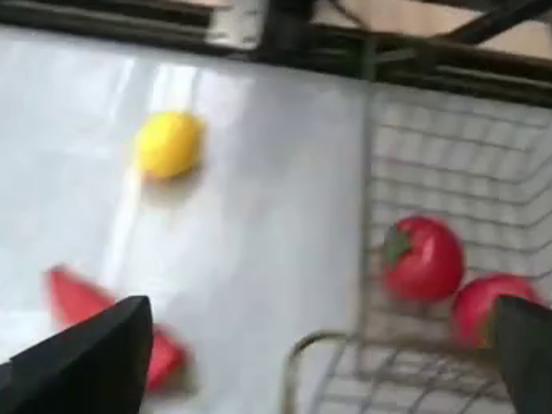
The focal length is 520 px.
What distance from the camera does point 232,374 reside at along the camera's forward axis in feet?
1.20

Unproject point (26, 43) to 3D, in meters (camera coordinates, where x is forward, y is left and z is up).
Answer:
(0.556, 0.266, 0.173)

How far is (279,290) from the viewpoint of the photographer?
1.357ft

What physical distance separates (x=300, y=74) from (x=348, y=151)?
0.12m

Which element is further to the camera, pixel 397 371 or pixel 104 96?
pixel 104 96

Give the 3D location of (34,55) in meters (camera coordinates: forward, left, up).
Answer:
(0.547, 0.253, 0.159)

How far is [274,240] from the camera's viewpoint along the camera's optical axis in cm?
44.2

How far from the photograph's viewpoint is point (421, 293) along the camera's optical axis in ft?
1.26

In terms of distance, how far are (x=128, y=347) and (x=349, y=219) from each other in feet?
1.27

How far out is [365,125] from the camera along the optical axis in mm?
543

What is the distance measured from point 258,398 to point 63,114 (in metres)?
0.33

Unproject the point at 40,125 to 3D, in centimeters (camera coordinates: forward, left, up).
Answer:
(48.9, 22.1, 7.6)

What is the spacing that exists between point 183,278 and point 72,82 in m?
0.26

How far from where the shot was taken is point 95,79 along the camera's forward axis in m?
0.54

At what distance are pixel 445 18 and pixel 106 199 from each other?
1.637ft

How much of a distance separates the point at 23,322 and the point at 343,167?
1.010ft

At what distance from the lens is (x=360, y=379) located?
376 millimetres

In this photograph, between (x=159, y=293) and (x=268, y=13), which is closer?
(x=159, y=293)

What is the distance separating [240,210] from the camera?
458mm

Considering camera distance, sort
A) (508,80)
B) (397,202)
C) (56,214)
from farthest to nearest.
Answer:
(508,80), (397,202), (56,214)

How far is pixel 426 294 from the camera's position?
384mm

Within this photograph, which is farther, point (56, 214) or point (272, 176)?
point (272, 176)

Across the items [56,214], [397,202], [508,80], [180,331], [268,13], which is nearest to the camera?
[180,331]
